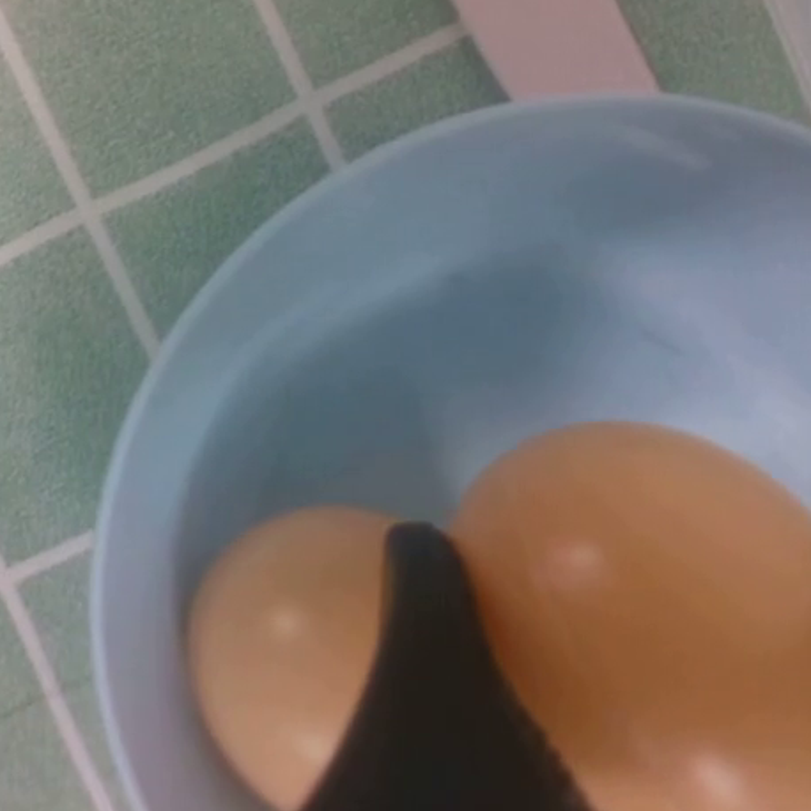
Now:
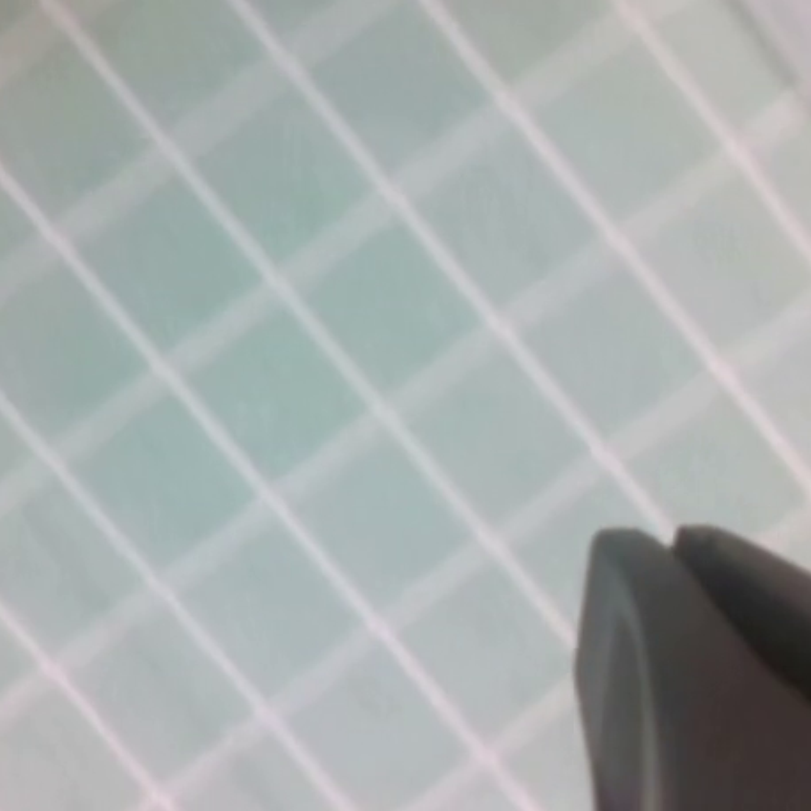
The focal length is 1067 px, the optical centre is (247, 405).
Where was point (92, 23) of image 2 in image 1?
out of view
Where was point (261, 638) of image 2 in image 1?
out of view
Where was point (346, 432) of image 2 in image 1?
out of view
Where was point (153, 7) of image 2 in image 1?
out of view
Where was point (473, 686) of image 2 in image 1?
out of view
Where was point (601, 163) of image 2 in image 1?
out of view
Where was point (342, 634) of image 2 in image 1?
out of view
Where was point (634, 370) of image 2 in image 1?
out of view
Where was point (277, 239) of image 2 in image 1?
out of view
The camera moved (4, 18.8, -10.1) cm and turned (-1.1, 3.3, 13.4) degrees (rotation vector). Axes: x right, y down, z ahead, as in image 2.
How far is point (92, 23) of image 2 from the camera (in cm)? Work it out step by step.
In image 1: out of view, so can't triangulate
Depth ≈ 29.4 cm
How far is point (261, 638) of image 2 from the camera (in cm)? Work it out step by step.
In image 1: out of view, so can't triangulate
Depth ≈ 30.2 cm
